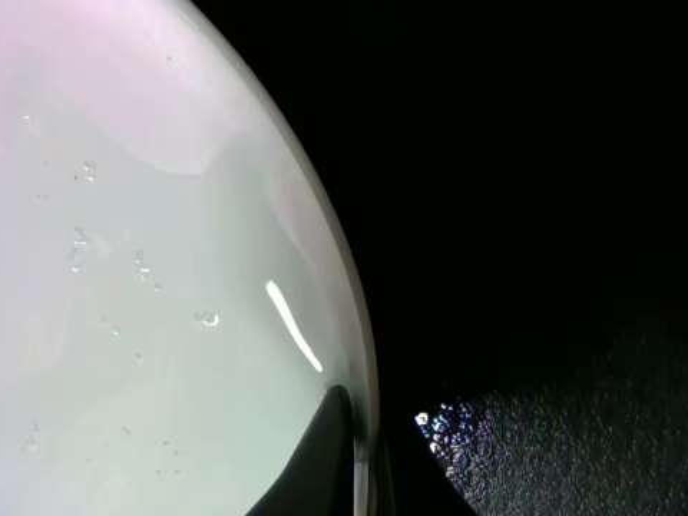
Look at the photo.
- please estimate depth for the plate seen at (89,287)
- 0.106 meters
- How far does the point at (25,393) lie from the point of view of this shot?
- 0.121 meters
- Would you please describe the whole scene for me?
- A large, glossy object with a curved edge fills the left side of the view, with small droplet-like spots and reflections on its surface. A dark, pointed gripper tip meets its edge near the bottom. The rest of the view is mostly very dark, apart from a grainy lit patch at the lower right.
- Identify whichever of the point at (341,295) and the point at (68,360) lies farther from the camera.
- The point at (68,360)
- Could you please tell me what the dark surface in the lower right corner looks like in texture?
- It looks rough and grainy, with small speckles that catch the light.
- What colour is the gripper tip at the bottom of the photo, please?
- The gripper tip is black.
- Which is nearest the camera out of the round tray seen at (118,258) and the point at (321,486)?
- The point at (321,486)
